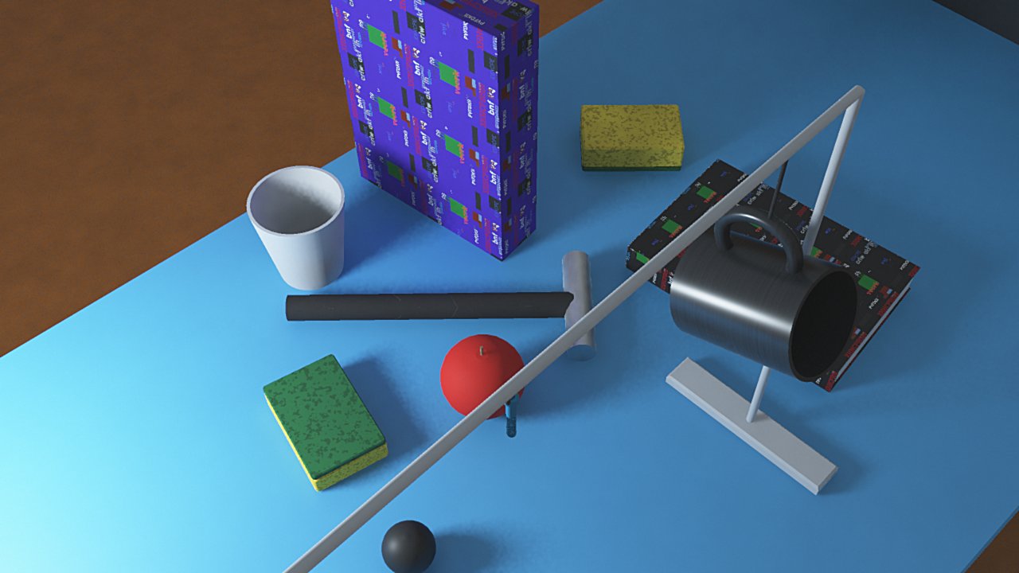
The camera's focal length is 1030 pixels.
The depth of the mug seen at [765, 297] is 62.3 centimeters.
Between the mug seen at [765, 297] and the bolt seen at [512, 416], the distance is 20.8 centimeters.
Depth comparison of the bolt seen at [512, 416] and the sponge seen at [326, 422]: the farther is the sponge.
Between the spot at pixel [155, 250] and the cup seen at [297, 212], the one that comes first in depth is the cup seen at [297, 212].
In this photo, of the spot at pixel [348, 144] and the spot at pixel [800, 76], the one closer to the camera is the spot at pixel [800, 76].
The spot at pixel [104, 169] has a depth from the camera of 197.8 centimeters.
distance from the spot at pixel [263, 127] to the cup seen at [297, 212] is roughly 110.8 centimeters
The z-distance from the camera to the spot at pixel [611, 117] is 109.4 centimeters.
